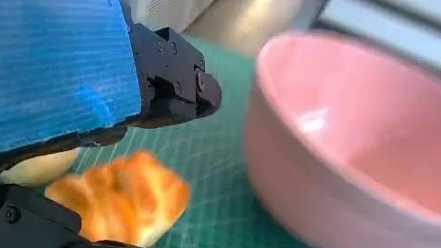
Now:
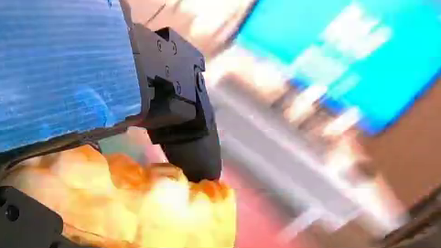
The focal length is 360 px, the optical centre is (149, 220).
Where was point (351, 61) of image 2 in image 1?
out of view
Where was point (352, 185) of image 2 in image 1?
out of view
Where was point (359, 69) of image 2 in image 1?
out of view
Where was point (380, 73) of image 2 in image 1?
out of view
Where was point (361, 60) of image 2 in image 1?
out of view
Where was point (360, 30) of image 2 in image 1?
out of view
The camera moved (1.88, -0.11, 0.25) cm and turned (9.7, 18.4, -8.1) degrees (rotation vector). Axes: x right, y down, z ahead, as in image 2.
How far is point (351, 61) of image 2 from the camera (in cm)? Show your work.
Same point in image 1: out of view, so can't triangulate
Depth ≈ 116.9 cm
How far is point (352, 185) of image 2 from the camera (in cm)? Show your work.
Same point in image 1: out of view, so can't triangulate
Depth ≈ 100.4 cm
